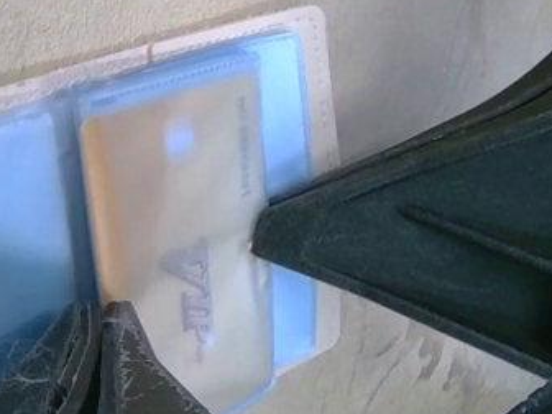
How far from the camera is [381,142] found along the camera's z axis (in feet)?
0.808

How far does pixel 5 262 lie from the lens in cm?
13.2

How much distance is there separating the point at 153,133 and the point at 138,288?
3.5 cm

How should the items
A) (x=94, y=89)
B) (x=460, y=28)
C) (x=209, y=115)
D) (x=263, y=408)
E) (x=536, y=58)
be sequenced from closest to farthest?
(x=94, y=89) < (x=209, y=115) < (x=263, y=408) < (x=460, y=28) < (x=536, y=58)

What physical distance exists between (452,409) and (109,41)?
252 mm

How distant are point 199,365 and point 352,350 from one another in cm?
8.9

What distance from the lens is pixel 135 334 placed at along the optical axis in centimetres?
11.6

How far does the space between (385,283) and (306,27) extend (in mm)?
74

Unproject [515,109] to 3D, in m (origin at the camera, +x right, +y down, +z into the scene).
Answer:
(0.056, -0.024, 0.184)

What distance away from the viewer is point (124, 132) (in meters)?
0.148

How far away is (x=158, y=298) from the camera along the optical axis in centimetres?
16.3

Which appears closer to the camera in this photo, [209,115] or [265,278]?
[209,115]

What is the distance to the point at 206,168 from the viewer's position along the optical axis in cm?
16.9

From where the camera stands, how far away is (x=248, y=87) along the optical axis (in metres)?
0.177

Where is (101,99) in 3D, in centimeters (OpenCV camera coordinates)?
(-3.6, -2.2, 14.3)

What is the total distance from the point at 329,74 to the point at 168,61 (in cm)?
6.6

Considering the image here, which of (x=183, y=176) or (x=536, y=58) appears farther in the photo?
(x=536, y=58)

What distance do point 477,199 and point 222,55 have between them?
0.069 meters

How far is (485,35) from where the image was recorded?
29.4cm

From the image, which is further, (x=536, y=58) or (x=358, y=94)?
(x=536, y=58)

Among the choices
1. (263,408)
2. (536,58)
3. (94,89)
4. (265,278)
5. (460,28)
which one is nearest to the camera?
(94,89)

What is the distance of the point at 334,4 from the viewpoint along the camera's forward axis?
0.695ft

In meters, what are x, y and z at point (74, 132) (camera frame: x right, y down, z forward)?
(-0.041, -0.015, 0.140)
